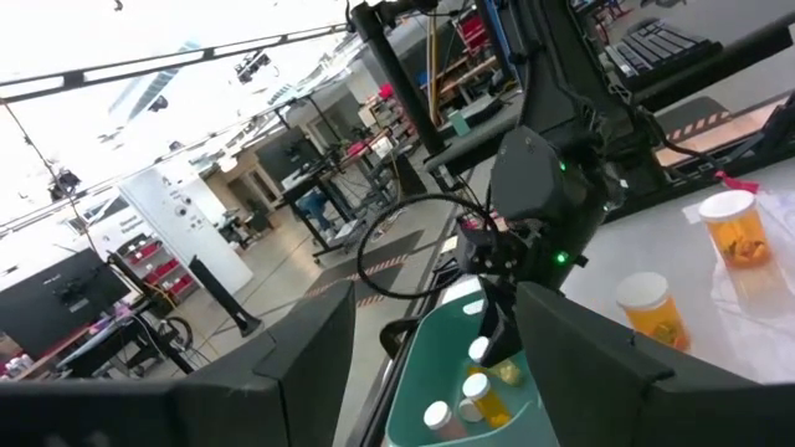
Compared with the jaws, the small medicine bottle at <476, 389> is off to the right.
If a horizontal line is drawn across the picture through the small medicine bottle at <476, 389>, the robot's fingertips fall above it.
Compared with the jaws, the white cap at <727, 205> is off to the right.
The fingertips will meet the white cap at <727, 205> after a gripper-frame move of 0.31 m right, 0.06 m down and 0.28 m forward.
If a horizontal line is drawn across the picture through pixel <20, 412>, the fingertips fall above it.
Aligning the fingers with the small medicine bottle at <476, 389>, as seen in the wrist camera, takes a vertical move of 0.22 m down.
